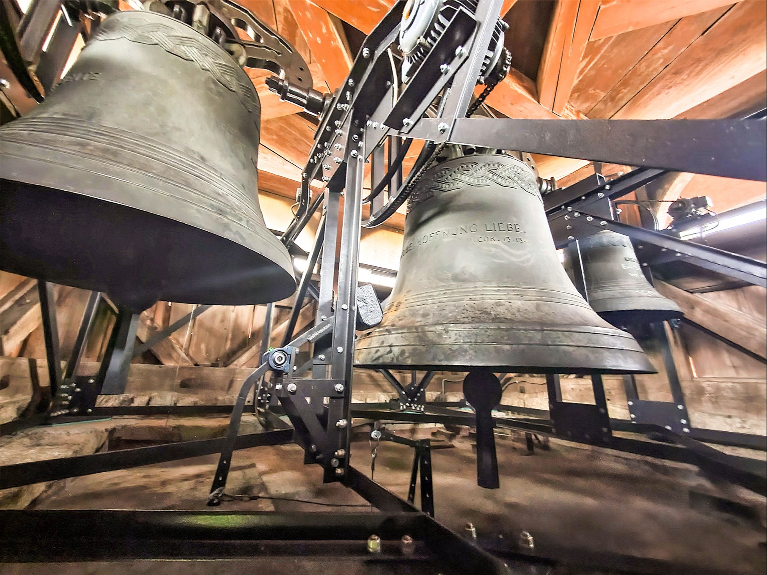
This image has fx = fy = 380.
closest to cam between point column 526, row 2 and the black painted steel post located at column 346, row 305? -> The black painted steel post located at column 346, row 305
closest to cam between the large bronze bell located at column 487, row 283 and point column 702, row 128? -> Point column 702, row 128
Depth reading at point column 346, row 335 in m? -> 1.32 m
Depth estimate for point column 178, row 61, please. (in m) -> 1.26 m
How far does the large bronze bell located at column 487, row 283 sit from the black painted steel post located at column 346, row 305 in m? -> 0.49 m
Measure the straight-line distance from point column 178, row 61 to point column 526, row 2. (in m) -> 1.71 m
